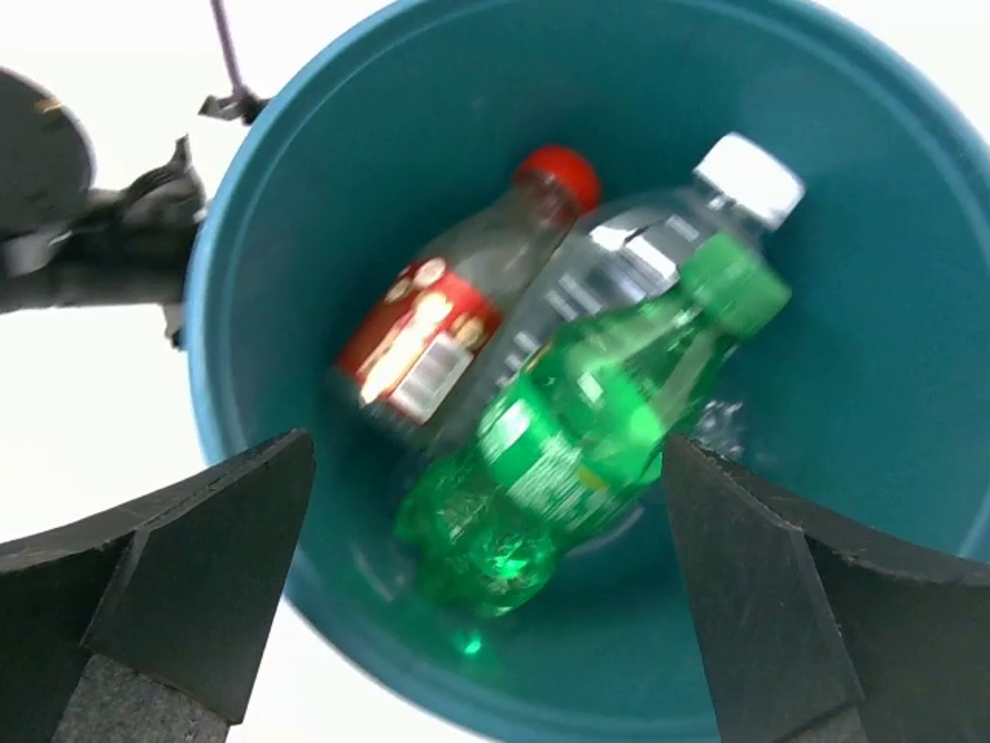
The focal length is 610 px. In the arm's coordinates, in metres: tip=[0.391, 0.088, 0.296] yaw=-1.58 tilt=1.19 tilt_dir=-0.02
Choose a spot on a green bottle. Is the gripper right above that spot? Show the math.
Green bottle: at (565, 448)
Spot straight below the gripper: (487, 479)
Error right in the picture ≈ 0.026 m
Error up in the picture ≈ 0.009 m
Picture right, in the arm's axes = (cos(yaw), sin(yaw)) = (cos(-1.58), sin(-1.58)) = (-0.009, -1.000)
Picture up, in the arm's axes = (-sin(yaw), cos(yaw)) = (1.000, -0.009)
Move = error right × picture right + error up × picture up = 0.026 × (-0.009, -1.000) + 0.009 × (1.000, -0.009) = (0.009, -0.026) m
Goal = tip + move = (0.391, 0.088) + (0.009, -0.026) = (0.400, 0.062) m
Distance to move = √(0.009² + (-0.026)²) = 0.028 m
Lined up (within 0.02 m)? 0.028 ≥ 0.02, so no
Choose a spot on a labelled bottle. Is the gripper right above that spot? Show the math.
Labelled bottle: at (444, 305)
Spot straight below the gripper: (487, 479)
Error right in the picture ≈ -0.017 m
Error up in the picture ≈ 0.067 m
Picture right, in the arm's axes = (cos(yaw), sin(yaw)) = (cos(-1.58), sin(-1.58)) = (-0.009, -1.000)
Picture up, in the arm's axes = (-sin(yaw), cos(yaw)) = (1.000, -0.009)
Move = error right × picture right + error up × picture up = -0.017 × (-0.009, -1.000) + 0.067 × (1.000, -0.009) = (0.067, 0.016) m
Goal = tip + move = (0.391, 0.088) + (0.067, 0.016) = (0.458, 0.104) m
Distance to move = √(0.067² + 0.016²) = 0.069 m
Lined up (within 0.02 m)? 0.069 ≥ 0.02, so no
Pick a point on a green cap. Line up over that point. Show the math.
Green cap: at (740, 293)
Spot straight below the gripper: (487, 479)
Error right in the picture ≈ 0.082 m
Error up in the picture ≈ 0.057 m
Picture right, in the arm's axes = (cos(yaw), sin(yaw)) = (cos(-1.58), sin(-1.58)) = (-0.009, -1.000)
Picture up, in the arm's axes = (-sin(yaw), cos(yaw)) = (1.000, -0.009)
Move = error right × picture right + error up × picture up = 0.082 × (-0.009, -1.000) + 0.057 × (1.000, -0.009) = (0.056, -0.083) m
Goal = tip + move = (0.391, 0.088) + (0.056, -0.083) = (0.447, 0.005) m
Distance to move = √(0.056² + (-0.083)²) = 0.100 m
Already lined up (within 0.02 m)? 0.100 ≥ 0.02, so no
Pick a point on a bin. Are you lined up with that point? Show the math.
Bin: at (404, 127)
Spot straight below the gripper: (487, 479)
Error right in the picture ≈ -0.032 m
Error up in the picture ≈ 0.129 m
Picture right, in the arm's axes = (cos(yaw), sin(yaw)) = (cos(-1.58), sin(-1.58)) = (-0.009, -1.000)
Picture up, in the arm's axes = (-sin(yaw), cos(yaw)) = (1.000, -0.009)
Move = error right × picture right + error up × picture up = -0.032 × (-0.009, -1.000) + 0.129 × (1.000, -0.009) = (0.129, 0.031) m
Goal = tip + move = (0.391, 0.088) + (0.129, 0.031) = (0.520, 0.119) m
Distance to move = √(0.129² + 0.031²) = 0.133 m
Lined up (within 0.02 m)? 0.133 ≥ 0.02, so no
